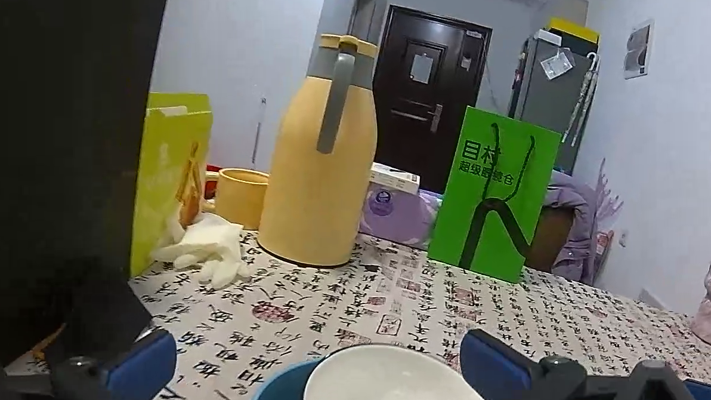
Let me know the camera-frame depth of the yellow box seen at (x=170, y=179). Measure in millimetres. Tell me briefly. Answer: Depth: 506 mm.
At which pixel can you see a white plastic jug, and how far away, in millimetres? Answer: I don't see the white plastic jug anywhere in the frame.
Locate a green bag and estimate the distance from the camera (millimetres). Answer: (x=495, y=197), 716 mm
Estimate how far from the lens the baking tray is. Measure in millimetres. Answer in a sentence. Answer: This photo doesn't show any baking tray.
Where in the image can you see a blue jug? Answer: I can't see the blue jug here.
